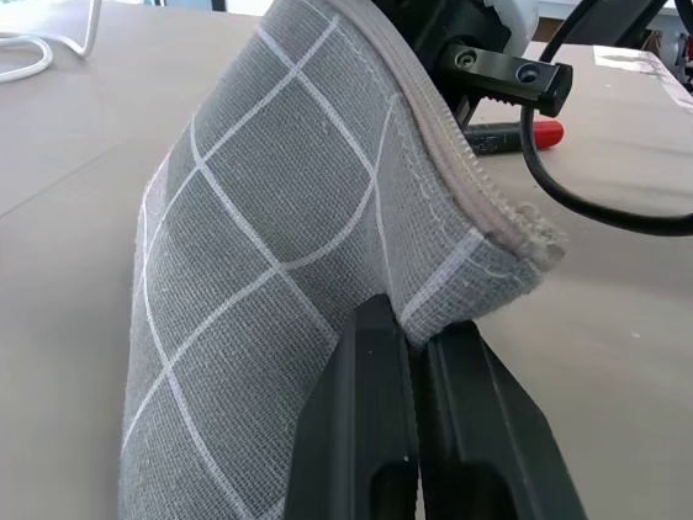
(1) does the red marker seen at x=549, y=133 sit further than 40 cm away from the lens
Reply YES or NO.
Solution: NO.
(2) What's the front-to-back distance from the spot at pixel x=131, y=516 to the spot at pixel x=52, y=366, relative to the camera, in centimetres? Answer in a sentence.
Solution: The spot at pixel x=52, y=366 is 5.3 cm farther back.
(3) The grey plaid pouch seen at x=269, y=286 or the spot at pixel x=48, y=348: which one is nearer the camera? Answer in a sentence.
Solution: The grey plaid pouch seen at x=269, y=286 is closest.
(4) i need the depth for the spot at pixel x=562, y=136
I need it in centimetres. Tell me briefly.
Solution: Roughly 32.2 cm.
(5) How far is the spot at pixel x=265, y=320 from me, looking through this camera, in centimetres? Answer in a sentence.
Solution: It's about 10.3 cm away.
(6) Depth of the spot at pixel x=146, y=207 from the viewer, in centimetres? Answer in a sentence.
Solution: The spot at pixel x=146, y=207 sits about 16.5 cm away.
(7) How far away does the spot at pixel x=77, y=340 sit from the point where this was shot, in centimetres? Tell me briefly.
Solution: 15.9 cm.
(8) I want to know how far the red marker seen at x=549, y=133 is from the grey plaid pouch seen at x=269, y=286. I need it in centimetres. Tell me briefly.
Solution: Roughly 27.1 cm.
